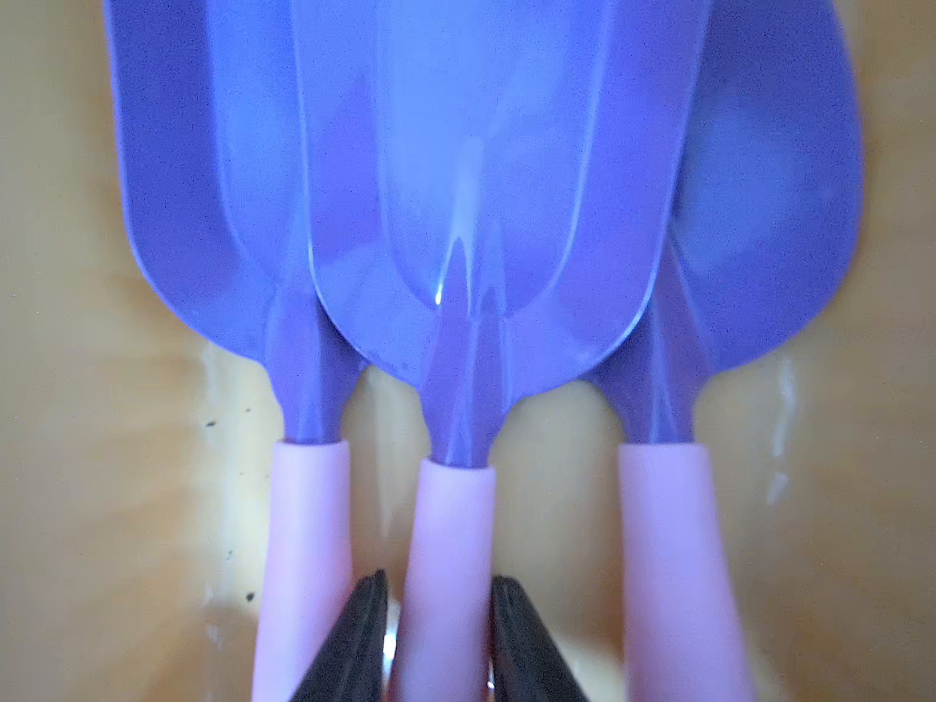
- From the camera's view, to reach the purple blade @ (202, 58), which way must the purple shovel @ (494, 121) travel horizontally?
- left
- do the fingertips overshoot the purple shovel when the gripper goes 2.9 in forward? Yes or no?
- yes
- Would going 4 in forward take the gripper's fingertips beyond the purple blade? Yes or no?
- yes
